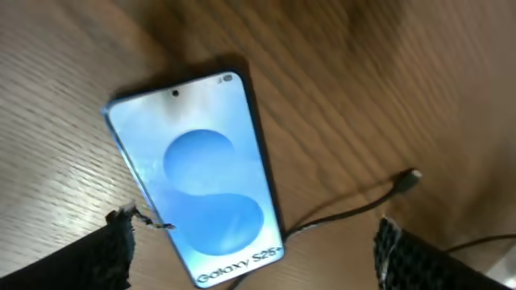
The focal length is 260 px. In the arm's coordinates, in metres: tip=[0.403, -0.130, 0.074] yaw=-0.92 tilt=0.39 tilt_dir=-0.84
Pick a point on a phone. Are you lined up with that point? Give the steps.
Phone: pixel (201, 177)
Where the gripper would land: (212, 153)
Gap right in the picture ≈ -0.007 m
Gap up in the picture ≈ -0.016 m
Picture right, in the arm's axes = (cos(yaw), sin(yaw)) = (cos(-0.92), sin(-0.92)) = (0.606, -0.796)
Picture up, in the arm's axes = (-sin(yaw), cos(yaw)) = (0.796, 0.606)
Move = gap right * picture right + gap up * picture up = -0.007 * (0.606, -0.796) + (-0.016) * (0.796, 0.606) = (-0.017, -0.004) m
Goal = tip + move = (0.403, -0.130) + (-0.017, -0.004) = (0.386, -0.134) m
Length of the move = sqrt((-0.017)^2 + (-0.004)^2) = 0.017 m
Lined up (within 0.02 m)? 0.017 < 0.02, so yes
